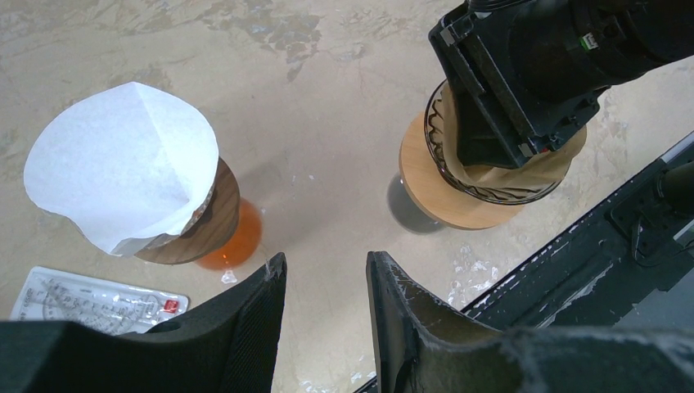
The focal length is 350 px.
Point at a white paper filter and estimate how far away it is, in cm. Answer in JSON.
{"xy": [121, 167], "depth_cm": 22.6}
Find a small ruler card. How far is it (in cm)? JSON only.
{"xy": [116, 307], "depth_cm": 37.7}
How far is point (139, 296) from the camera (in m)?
0.382
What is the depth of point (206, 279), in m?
0.396
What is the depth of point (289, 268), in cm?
40.6
